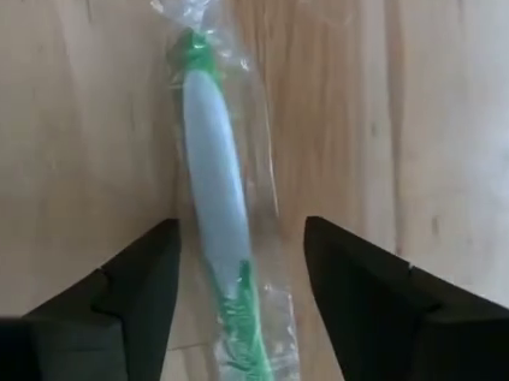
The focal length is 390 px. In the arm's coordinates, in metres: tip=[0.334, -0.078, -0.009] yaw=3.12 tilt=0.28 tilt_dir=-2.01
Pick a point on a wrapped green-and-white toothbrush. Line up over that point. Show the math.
Wrapped green-and-white toothbrush: at (217, 208)
Spot straight below the gripper: (248, 231)
Error right in the image ≈ -0.009 m
Error up in the image ≈ 0.009 m
Image right, in the arm's axes = (cos(yaw), sin(yaw)) = (cos(3.12), sin(3.12)) = (-1.000, 0.022)
Image up, in the arm's axes = (-sin(yaw), cos(yaw)) = (-0.022, -1.000)
Move = error right × image right + error up × image up = -0.009 × (-1.000, 0.022) + 0.009 × (-0.022, -1.000) = (0.009, -0.009) m
Goal = tip + move = (0.334, -0.078) + (0.009, -0.009) = (0.343, -0.087) m
Length of the move = √(0.009² + (-0.009)²) = 0.013 m
Already lined up (within 0.02 m)? 0.013 < 0.02, so yes
